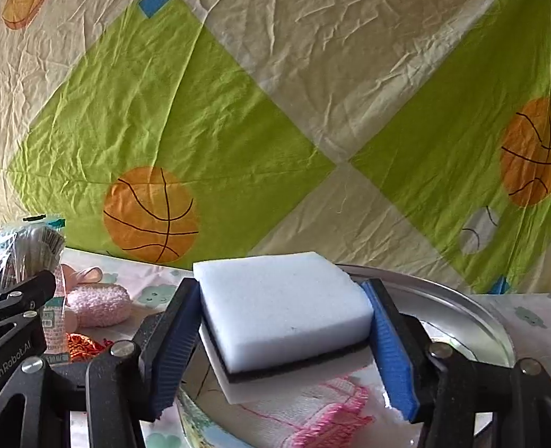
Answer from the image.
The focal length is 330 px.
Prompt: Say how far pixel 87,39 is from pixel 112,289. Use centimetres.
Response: approximately 35.0 centimetres

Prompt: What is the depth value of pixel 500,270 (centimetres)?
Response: approximately 41.0 centimetres

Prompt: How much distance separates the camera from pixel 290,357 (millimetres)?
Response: approximately 97 millimetres

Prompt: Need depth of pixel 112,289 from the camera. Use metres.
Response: approximately 0.325 metres

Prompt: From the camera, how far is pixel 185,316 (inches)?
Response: approximately 4.0 inches

